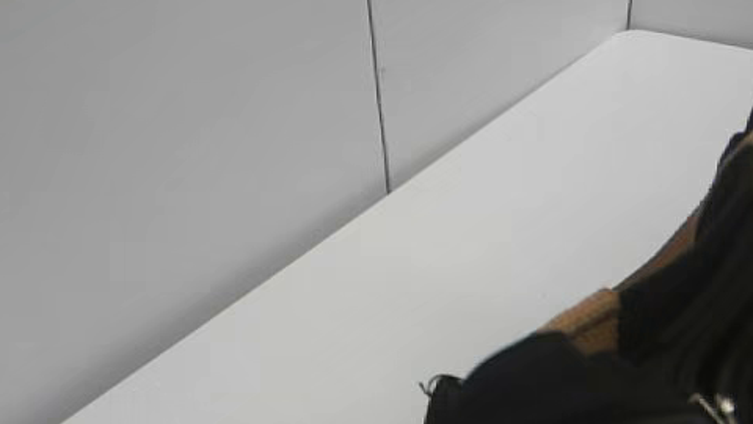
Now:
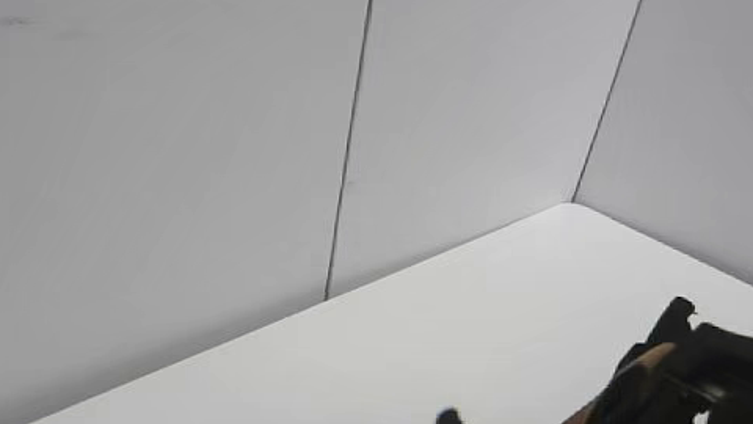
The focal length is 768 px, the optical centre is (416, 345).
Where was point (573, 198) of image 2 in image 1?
[627, 25]
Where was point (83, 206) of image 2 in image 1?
[123, 153]
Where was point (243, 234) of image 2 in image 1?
[289, 148]
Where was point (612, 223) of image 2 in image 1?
[675, 41]
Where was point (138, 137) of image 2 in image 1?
[155, 67]
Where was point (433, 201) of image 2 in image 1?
[475, 66]
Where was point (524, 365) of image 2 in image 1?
[611, 211]
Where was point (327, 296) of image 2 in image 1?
[389, 194]
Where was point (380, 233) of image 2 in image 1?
[427, 114]
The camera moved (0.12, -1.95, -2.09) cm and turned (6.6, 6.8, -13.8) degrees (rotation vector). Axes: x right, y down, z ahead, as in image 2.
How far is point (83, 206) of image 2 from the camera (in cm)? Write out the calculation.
Same point in image 1: (123, 153)
Lens distortion: small
With the camera's turn undone = (123, 153) rotated by (-6.6, -6.8, 13.8) degrees = (70, 161)
Disparity in y = 161 - 206 = -45 px
Pixels from centre = 161 - 345 = -184 px
Depth = (focal length × move down - pixels from centre × move ahead) / disparity = (768 × (-1.95) - (-184) × (-2.09)) / (-45) = (-1497.6 - 384.56) / (-45) = -1882.16 / (-45) = 41.8 cm
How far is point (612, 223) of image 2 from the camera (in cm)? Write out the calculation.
Same point in image 1: (675, 41)
Lens distortion: small
With the camera's turn undone = (675, 41) rotated by (-6.6, -6.8, 13.8) degrees = (621, 202)
Disparity in y = 202 - 223 = -21 px
Pixels from centre = 202 - 345 = -143 px
Depth = (focal length × move down - pixels from centre × move ahead) / disparity = (768 × (-1.95) - (-143) × (-2.09)) / (-21) = (-1497.6 - 298.87) / (-21) = -1796.47 / (-21) = 85.5 cm
